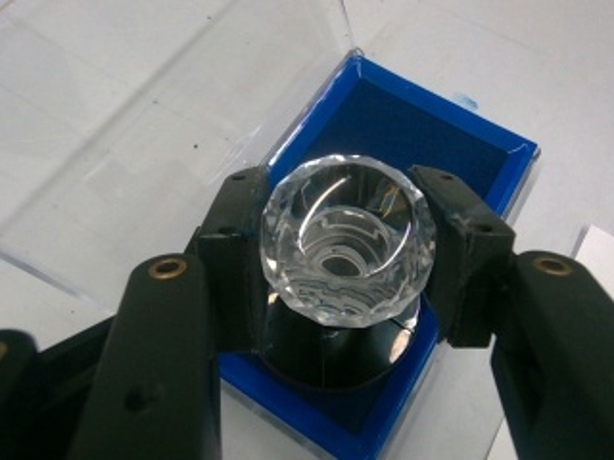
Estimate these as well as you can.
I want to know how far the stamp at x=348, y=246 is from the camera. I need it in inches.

3.9 inches, roughly.

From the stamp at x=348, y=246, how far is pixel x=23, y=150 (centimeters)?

It comes to 15.4 centimeters.

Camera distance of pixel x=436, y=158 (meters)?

0.157 meters.

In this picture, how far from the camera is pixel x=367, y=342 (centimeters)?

10.9 centimeters from the camera.

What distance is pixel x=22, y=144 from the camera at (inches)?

Estimated at 7.0 inches.

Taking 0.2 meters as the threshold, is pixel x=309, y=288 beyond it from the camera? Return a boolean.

False

